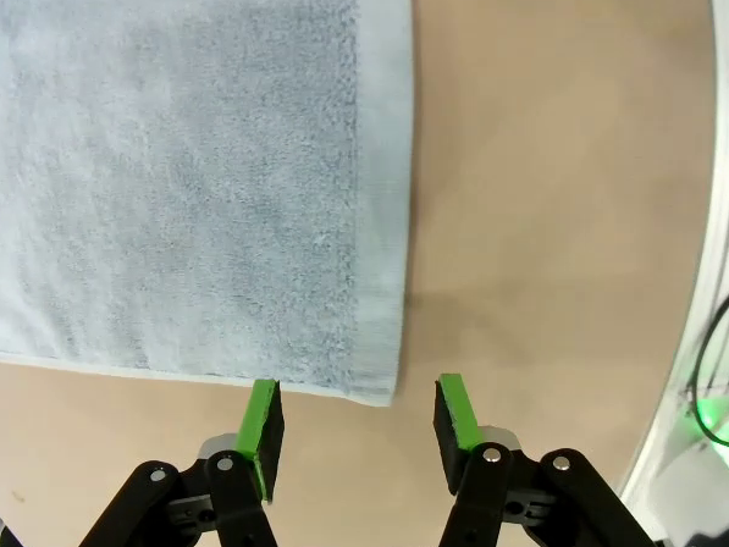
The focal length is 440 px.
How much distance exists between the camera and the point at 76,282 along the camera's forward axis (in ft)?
0.598

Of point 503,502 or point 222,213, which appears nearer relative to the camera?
point 503,502

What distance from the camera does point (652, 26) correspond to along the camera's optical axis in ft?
0.386

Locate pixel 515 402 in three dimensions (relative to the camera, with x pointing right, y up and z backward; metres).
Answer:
(0.067, -0.056, -0.181)

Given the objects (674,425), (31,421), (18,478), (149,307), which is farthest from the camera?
(674,425)

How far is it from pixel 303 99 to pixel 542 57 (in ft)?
0.274

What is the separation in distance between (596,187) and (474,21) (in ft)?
0.238

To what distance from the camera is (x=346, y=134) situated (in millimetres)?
147

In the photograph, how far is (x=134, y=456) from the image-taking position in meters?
0.227

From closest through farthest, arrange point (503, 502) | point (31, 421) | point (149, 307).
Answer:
point (503, 502) → point (149, 307) → point (31, 421)

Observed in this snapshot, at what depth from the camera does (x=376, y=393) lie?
0.611 ft

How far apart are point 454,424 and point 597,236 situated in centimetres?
9.0

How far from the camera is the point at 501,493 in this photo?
3.44 inches

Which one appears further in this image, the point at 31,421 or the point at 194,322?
the point at 31,421

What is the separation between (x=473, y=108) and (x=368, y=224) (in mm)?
55

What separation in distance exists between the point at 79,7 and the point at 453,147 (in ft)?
0.536

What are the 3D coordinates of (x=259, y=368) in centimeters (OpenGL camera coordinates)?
(-4.6, -4.2, -18.8)

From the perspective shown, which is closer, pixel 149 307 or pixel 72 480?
pixel 149 307

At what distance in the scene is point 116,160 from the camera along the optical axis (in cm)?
15.8

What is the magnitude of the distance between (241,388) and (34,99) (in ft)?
0.548

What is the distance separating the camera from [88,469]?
24.4 cm

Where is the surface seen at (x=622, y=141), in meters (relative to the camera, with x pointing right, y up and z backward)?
(0.093, 0.048, -0.136)

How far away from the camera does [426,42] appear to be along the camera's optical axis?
0.132 metres
